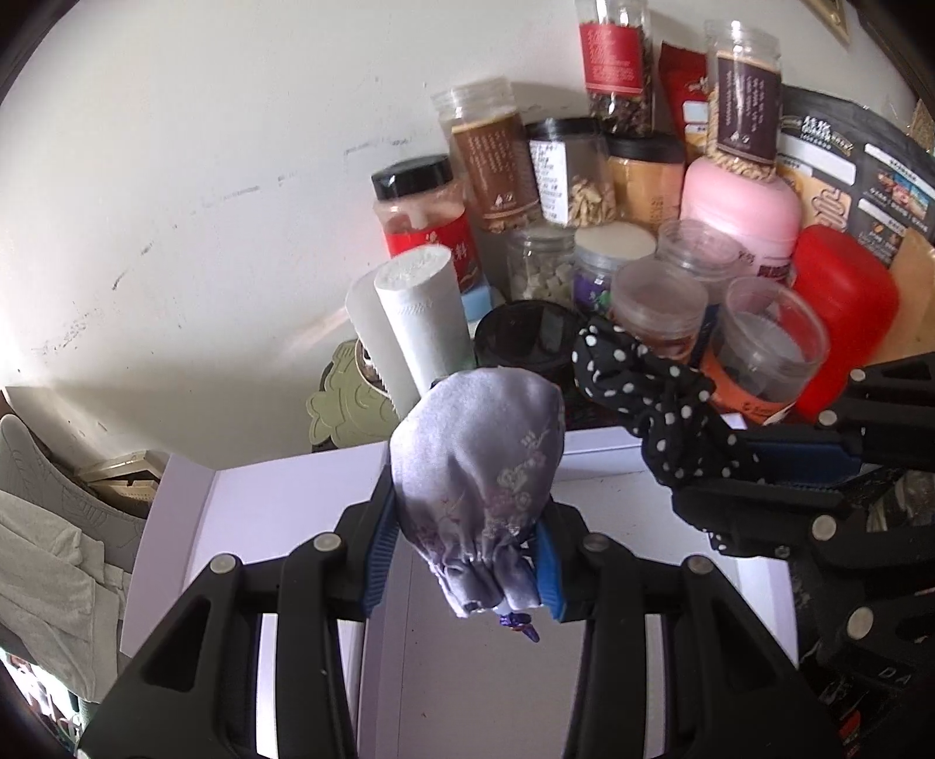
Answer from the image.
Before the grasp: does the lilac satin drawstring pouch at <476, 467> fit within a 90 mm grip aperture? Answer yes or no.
Yes
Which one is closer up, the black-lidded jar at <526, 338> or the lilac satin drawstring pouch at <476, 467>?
The lilac satin drawstring pouch
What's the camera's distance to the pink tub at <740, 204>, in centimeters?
Around 20.0 cm
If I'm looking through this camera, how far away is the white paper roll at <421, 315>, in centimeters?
Around 23.6 cm
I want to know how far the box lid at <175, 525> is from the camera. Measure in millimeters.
Around 274 mm
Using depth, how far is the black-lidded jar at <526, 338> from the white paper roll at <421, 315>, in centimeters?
Around 8.0 cm
